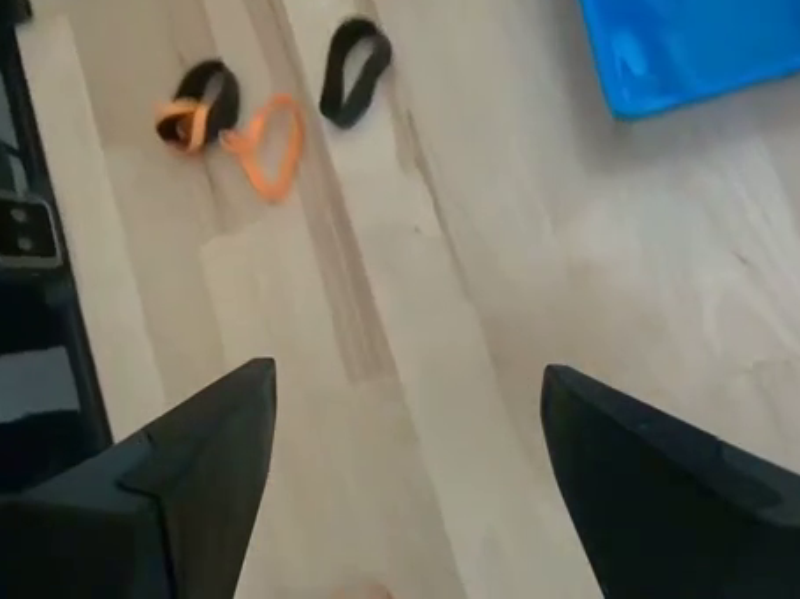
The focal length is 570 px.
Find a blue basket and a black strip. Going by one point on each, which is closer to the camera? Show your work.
Blue basket: at (700, 28), depth ≈ 25.0 cm
Black strip: at (341, 108), depth ≈ 28.9 cm
Depths: 25.0 < 28.9
Closer to the camera: blue basket
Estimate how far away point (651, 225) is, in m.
0.257
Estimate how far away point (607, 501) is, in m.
0.083
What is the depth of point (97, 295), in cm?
35.3
